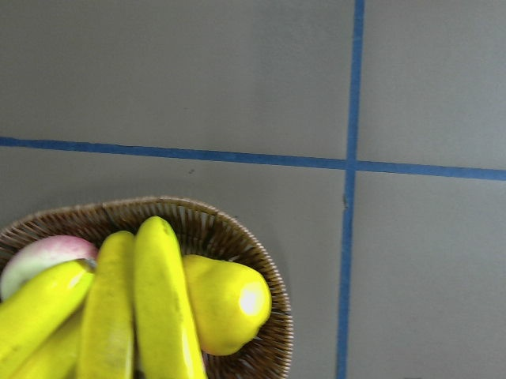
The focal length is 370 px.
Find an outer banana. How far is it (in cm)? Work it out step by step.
Pixel: (169, 349)
Edge pixels: (134, 306), (188, 295)
Size in the image = √((188 - 134)² + (306 - 295)²) = 55 px
Real size ≈ 4.0 cm
Distance from the camera = focal length · real size / size in the image = 370 · 4.0 / 55 = 26.9 cm
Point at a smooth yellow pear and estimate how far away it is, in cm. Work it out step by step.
Pixel: (229, 292)
Edge pixels: (223, 261), (240, 347)
Size in the image = √((240 - 223)² + (347 - 261)²) = 88 px
Real size ≈ 7.0 cm
Distance from the camera = focal length · real size / size in the image = 370 · 7.0 / 88 = 29.4 cm
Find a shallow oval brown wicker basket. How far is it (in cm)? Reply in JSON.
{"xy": [208, 232], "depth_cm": 34.6}
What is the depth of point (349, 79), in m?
0.370
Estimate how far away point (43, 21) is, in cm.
39.8
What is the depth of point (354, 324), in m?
0.351
